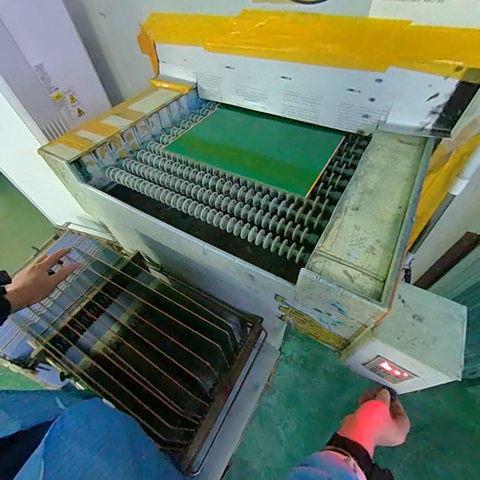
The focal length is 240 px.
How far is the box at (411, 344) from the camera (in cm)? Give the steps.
Opposite edges: (368, 331), (461, 379)
Actual size ≈ 20.2 cm
Size in pixels = √((461 - 368)² + (379 - 331)²) = 105 px
Distance = focal length × actual size / size in pixels = 240 × 20.2 / 105 = 46.2 cm
